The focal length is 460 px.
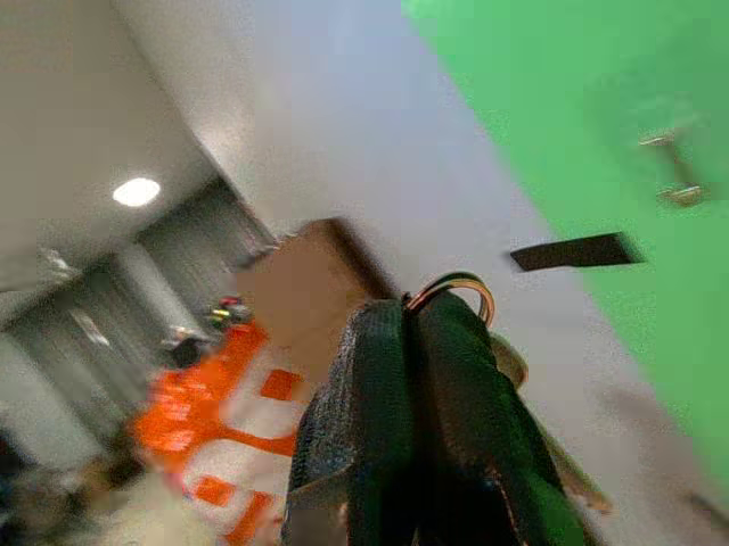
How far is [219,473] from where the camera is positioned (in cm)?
71.3

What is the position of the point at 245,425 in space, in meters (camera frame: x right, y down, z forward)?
(-0.182, 0.248, 0.718)

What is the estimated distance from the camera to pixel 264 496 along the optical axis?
708mm

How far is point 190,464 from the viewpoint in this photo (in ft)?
2.354

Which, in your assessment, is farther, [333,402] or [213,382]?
[213,382]

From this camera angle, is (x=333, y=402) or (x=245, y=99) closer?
(x=333, y=402)

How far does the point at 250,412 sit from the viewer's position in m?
0.720

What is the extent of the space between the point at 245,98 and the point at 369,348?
83.5 centimetres

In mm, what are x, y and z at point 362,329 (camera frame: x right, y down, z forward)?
(0, 10, 77)

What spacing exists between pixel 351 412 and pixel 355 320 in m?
0.024

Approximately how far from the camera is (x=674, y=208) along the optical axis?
0.174 m

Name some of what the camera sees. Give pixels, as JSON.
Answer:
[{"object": "keys", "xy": [512, 361]}]

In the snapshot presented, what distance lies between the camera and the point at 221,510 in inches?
27.89

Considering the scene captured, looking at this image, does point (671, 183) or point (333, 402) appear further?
point (671, 183)

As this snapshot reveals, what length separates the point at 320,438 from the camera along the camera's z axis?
0.063 m

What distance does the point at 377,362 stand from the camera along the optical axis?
0.068m

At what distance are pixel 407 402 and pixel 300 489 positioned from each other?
0.059ft

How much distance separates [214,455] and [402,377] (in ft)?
2.439
